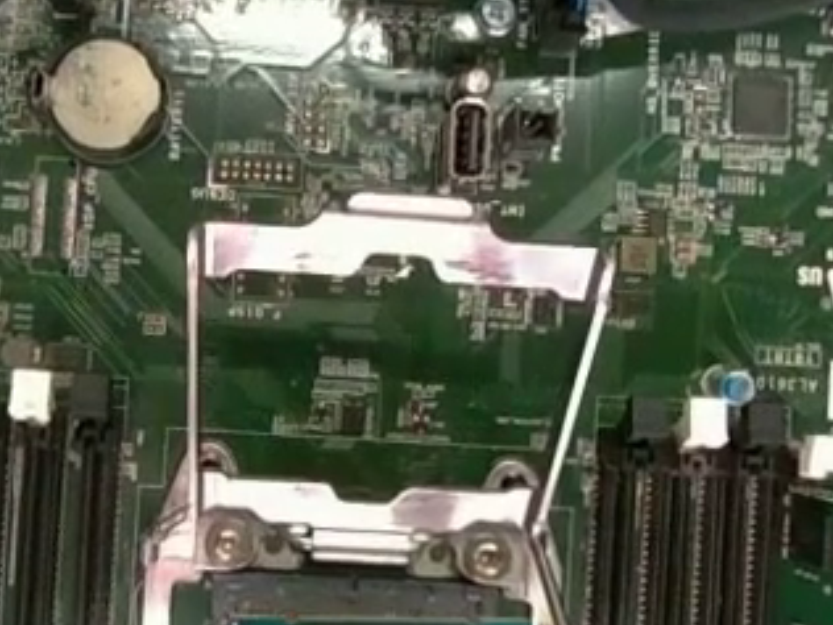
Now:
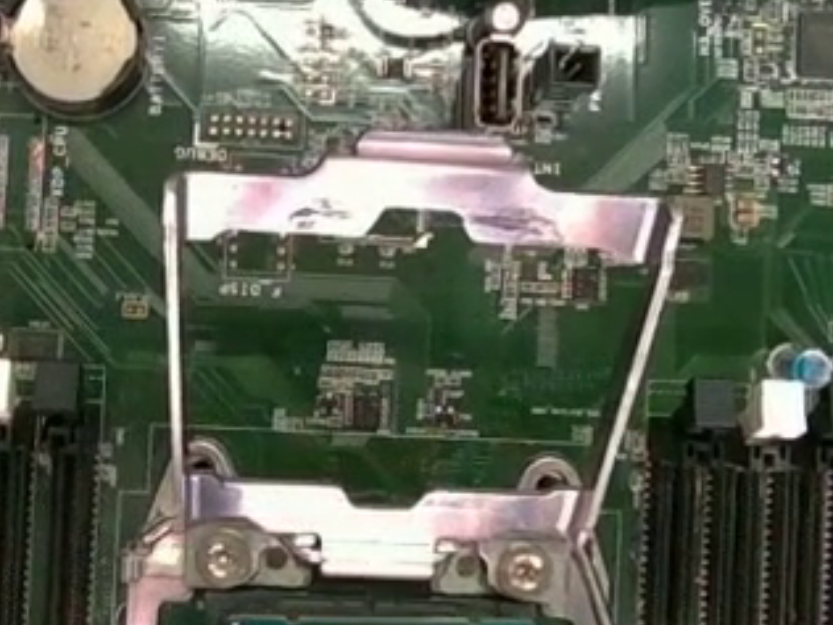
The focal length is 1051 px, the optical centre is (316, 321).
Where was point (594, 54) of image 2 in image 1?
[553, 114]
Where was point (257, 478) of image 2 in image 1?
[258, 475]
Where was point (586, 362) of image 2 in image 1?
[543, 379]
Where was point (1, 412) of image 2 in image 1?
[42, 416]
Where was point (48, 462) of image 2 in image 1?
[78, 459]
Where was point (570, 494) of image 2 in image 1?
[527, 492]
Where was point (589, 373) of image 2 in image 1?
[545, 388]
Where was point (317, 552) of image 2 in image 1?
[309, 540]
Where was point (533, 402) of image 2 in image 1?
[498, 412]
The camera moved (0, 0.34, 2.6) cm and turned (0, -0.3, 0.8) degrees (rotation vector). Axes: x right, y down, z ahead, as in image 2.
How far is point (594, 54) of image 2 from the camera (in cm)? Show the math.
Match in image 1: (553, 114)
Lens distortion: small
With the camera's turn undone = (553, 114) rotated by (0, 0.3, -0.8) degrees = (556, 110)
Parallax in y = 110 − 54 = 56 px
Pixels from centre = 110 − 321 = -211 px
Depth = (focal length × move down − pixels from centre × move ahead) ÷ parallax = (1051 × 0.34 − (-211) × 2.6) ÷ 56 = (357.34 − (-548.6)) ÷ 56 = 905.94 ÷ 56 = 16.2 cm
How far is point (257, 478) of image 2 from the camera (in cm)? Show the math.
Match in image 1: (258, 475)
Lens distortion: small
With the camera's turn undone = (258, 475) rotated by (0, 0.3, -0.8) degrees = (266, 476)
Parallax in x = 266 − 257 = 9 px, too small to triangulate
Depth ≈ 16.5 cm
